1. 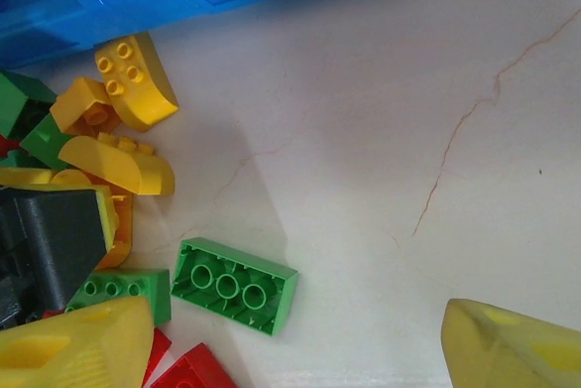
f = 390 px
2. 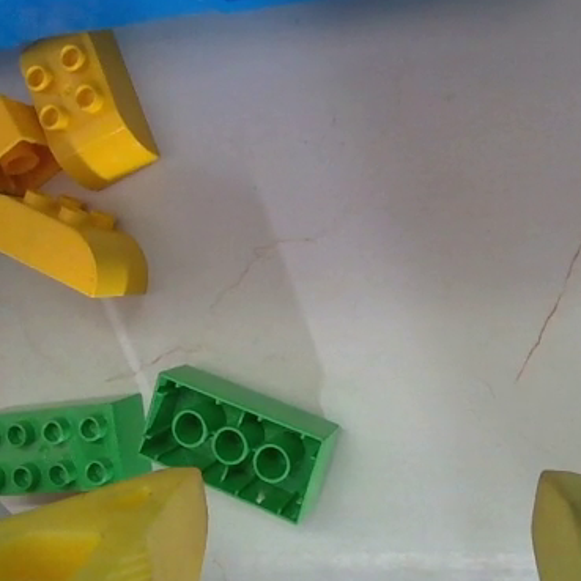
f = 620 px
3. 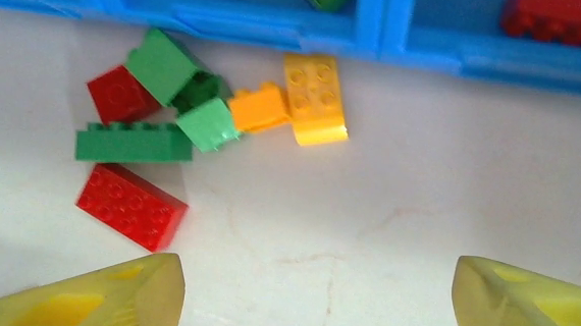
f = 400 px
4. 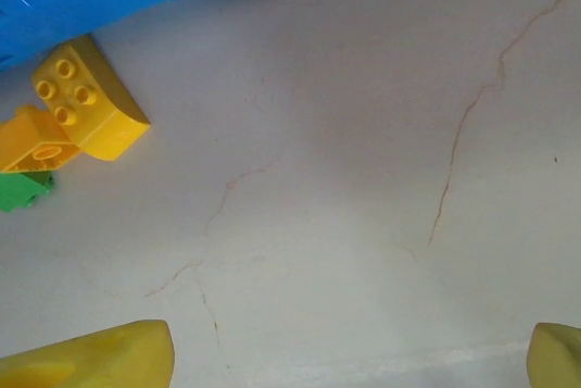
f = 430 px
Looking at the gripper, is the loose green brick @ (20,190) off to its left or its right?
left
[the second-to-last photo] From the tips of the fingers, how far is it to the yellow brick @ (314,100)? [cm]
about 15.4cm
